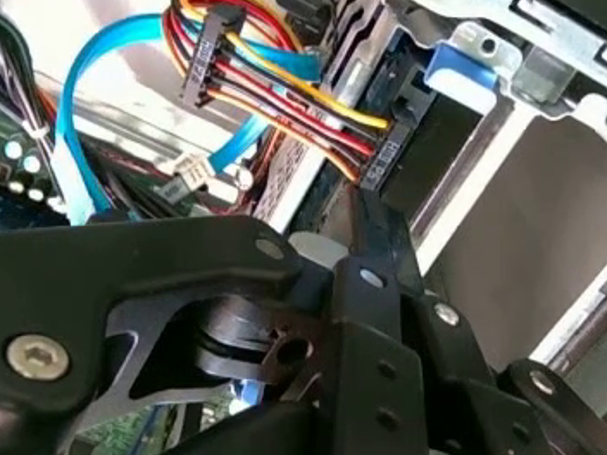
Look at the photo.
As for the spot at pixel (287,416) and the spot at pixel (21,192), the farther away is the spot at pixel (21,192).
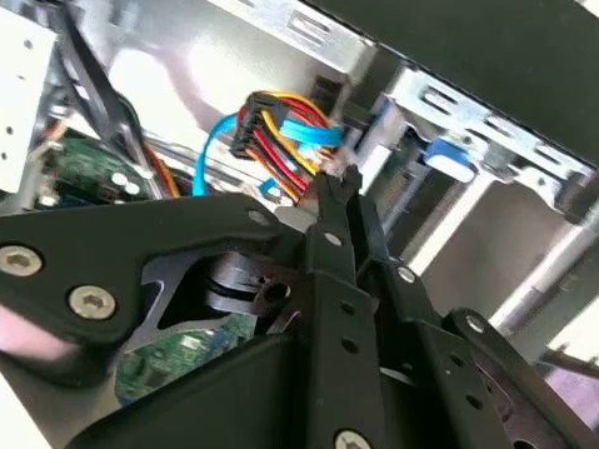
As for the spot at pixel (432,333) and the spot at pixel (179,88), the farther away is the spot at pixel (179,88).
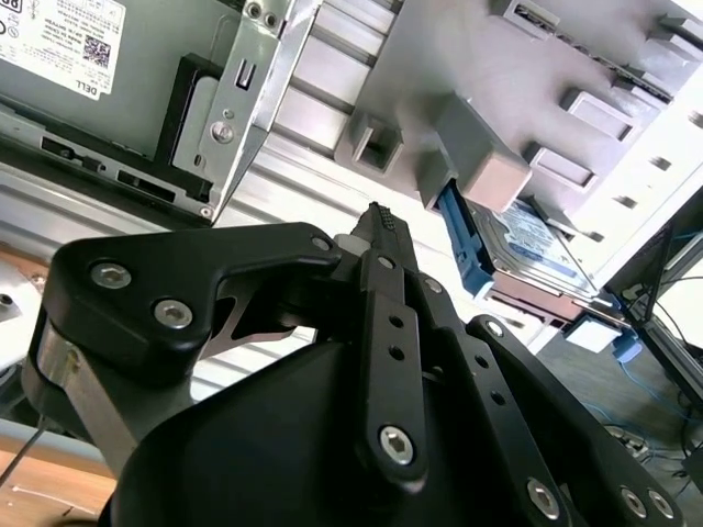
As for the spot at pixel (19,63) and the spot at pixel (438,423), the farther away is the spot at pixel (19,63).
